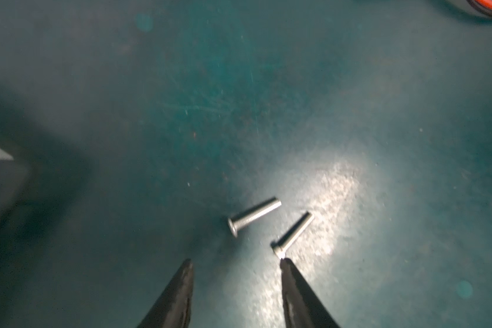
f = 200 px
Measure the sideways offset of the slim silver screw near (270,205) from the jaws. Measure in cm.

Right by 2.4 cm

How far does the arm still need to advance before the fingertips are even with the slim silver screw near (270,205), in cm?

Around 4.5 cm

